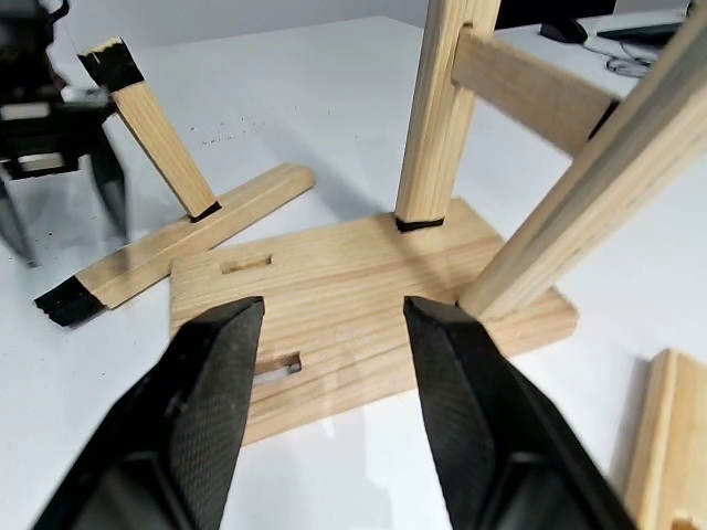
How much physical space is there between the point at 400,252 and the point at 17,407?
0.828ft

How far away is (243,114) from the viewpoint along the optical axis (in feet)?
1.449

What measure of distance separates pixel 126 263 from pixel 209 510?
226 millimetres

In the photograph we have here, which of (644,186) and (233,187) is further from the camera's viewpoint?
(233,187)

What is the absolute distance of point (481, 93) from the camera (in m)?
0.169

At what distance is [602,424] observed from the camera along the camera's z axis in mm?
177

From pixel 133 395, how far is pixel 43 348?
22.7cm

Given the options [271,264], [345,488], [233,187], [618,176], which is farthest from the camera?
[233,187]

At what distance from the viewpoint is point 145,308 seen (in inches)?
9.42

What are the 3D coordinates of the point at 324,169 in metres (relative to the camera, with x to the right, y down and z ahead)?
(-0.024, -0.121, 0.351)

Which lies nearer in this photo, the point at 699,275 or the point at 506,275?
the point at 506,275

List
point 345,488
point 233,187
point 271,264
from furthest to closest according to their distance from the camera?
1. point 233,187
2. point 271,264
3. point 345,488

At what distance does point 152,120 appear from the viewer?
8.51 inches

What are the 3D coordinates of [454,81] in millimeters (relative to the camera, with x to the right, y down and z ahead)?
(59, -111, 184)

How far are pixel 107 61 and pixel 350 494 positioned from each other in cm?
26.6

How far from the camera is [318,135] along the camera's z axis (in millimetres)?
400

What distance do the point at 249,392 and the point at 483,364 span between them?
2.45 inches

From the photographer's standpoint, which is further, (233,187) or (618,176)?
(233,187)

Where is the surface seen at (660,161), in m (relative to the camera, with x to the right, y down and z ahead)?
(0.099, -0.039, 0.105)

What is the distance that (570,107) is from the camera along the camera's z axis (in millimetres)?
129

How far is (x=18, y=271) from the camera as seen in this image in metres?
0.266

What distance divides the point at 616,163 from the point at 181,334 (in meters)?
0.139

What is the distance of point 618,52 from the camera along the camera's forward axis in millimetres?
580
